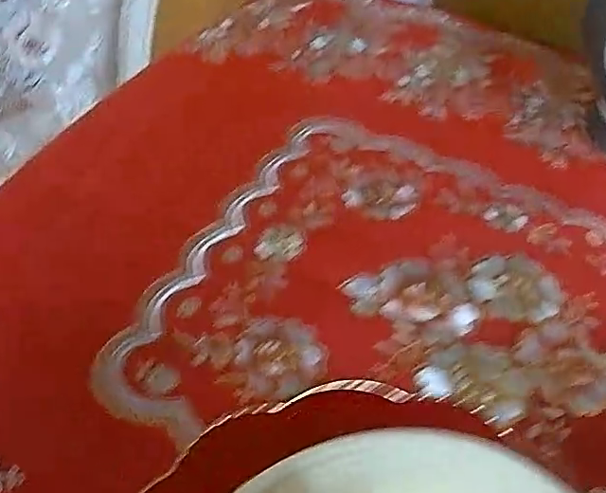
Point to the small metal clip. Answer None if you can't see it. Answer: None
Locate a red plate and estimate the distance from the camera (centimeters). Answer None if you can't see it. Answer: x=257, y=438, 21.8 centimetres
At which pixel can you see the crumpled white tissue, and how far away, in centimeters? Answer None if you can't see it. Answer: None
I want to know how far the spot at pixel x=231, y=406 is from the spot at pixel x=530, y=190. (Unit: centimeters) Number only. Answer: 26.9
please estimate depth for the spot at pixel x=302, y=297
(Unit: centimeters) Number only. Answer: 32.7
